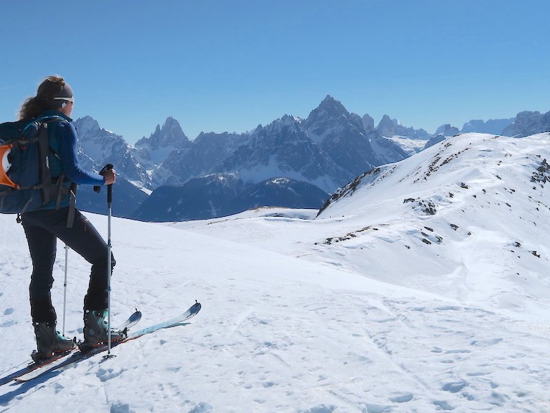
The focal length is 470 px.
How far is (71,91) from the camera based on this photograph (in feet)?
19.8

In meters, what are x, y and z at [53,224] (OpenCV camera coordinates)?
(-2.80, 0.22, 5.74)

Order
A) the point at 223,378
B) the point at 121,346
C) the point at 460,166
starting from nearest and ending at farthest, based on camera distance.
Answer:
1. the point at 223,378
2. the point at 121,346
3. the point at 460,166

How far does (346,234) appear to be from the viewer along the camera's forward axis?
2901 centimetres

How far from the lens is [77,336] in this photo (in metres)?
7.70

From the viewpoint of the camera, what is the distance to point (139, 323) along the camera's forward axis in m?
8.07

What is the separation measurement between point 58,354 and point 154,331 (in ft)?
4.73

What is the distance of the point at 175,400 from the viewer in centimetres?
503

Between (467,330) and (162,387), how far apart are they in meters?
4.21

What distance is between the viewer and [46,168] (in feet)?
18.0

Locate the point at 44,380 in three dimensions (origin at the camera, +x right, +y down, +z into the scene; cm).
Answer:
(-295, 222, 578)

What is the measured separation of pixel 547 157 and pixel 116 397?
75.4m

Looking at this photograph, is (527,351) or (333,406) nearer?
(333,406)

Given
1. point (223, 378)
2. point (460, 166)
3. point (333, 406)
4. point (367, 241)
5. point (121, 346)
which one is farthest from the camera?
point (460, 166)

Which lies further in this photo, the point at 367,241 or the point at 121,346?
the point at 367,241

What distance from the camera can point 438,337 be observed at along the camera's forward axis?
651 cm

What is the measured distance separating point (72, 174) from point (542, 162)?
67271 mm

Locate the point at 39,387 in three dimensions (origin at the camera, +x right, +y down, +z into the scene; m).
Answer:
(-2.93, 2.24, 5.61)

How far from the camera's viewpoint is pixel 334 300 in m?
8.93

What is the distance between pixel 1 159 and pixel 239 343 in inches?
154

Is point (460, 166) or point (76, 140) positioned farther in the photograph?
point (460, 166)

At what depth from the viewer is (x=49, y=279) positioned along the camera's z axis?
605cm

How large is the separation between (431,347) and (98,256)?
15.1ft
